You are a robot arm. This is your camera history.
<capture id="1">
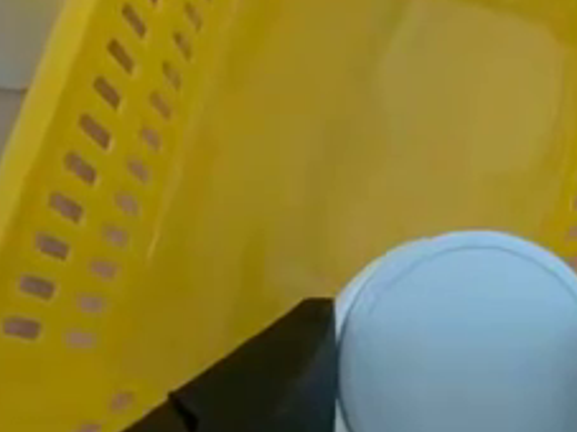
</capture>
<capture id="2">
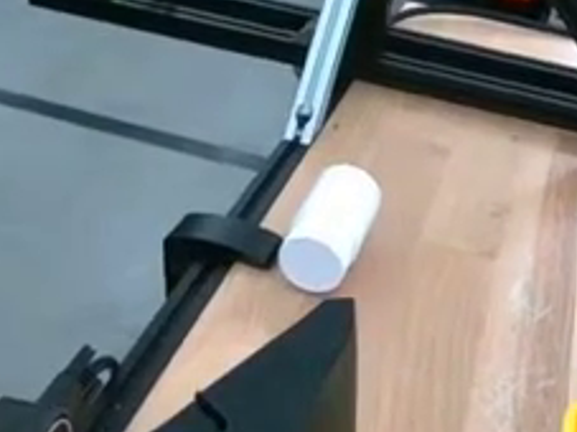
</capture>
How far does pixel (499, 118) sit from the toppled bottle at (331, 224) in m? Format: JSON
{"estimate_m": 0.238}
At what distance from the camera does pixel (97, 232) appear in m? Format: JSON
{"estimate_m": 1.805}
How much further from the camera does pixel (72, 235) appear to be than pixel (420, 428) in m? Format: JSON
{"estimate_m": 1.431}
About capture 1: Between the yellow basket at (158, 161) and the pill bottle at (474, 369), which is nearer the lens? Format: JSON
{"estimate": "pill bottle"}
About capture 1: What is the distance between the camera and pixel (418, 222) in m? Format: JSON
{"estimate_m": 0.186}
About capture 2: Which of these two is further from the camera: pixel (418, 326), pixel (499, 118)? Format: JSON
{"estimate": "pixel (499, 118)"}
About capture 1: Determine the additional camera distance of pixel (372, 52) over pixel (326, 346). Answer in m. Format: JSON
{"estimate_m": 0.101}
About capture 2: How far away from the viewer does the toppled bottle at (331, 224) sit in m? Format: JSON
{"estimate_m": 0.429}
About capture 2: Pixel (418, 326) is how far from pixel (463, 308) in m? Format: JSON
{"estimate_m": 0.031}
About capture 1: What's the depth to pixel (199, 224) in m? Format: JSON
{"estimate_m": 0.186}
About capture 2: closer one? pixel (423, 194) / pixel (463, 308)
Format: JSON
{"estimate": "pixel (463, 308)"}
